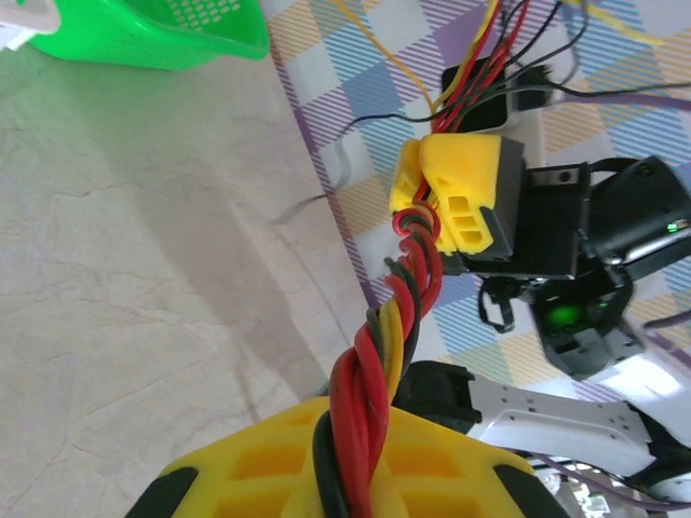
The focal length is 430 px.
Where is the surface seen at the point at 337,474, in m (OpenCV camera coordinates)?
(0.000, 0.032, 0.063)

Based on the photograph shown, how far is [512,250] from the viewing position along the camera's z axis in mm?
200

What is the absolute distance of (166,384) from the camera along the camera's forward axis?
303 millimetres

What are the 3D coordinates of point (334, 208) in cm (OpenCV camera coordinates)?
(-1.0, -9.7, 80.1)

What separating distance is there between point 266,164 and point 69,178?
0.961 feet

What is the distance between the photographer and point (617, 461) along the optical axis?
417mm

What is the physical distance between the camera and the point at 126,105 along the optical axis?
1.204 ft

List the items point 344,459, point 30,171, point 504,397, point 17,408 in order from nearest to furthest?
point 344,459, point 17,408, point 30,171, point 504,397

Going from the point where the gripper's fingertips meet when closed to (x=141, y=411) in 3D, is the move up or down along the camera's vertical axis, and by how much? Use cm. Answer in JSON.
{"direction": "down", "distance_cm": 6.5}

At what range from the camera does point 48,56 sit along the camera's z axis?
0.31 m

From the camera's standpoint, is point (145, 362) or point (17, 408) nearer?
point (17, 408)

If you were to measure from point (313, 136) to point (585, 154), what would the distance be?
459 millimetres

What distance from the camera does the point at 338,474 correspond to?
0.06 m

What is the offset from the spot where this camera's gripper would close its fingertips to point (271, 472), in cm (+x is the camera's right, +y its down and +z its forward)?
(-1.2, 0.1, -2.1)

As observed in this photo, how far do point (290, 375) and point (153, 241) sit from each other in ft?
0.64

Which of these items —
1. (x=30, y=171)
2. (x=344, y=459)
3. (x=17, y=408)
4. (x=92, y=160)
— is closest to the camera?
(x=344, y=459)

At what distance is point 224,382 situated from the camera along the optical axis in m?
0.35

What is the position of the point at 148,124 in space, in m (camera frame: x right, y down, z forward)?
(-0.173, -0.123, 0.382)

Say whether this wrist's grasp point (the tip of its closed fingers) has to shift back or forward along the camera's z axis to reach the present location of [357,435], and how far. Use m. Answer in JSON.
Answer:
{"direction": "back", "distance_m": 0.028}

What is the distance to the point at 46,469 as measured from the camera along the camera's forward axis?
0.22 metres

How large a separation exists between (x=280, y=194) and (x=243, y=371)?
26.4 cm

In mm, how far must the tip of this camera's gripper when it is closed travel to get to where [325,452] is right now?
28

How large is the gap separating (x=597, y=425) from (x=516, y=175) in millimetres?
350

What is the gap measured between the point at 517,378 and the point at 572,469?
1.016 feet

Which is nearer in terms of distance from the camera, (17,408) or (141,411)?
(17,408)

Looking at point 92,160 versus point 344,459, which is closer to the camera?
point 344,459

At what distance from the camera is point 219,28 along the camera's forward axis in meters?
0.45
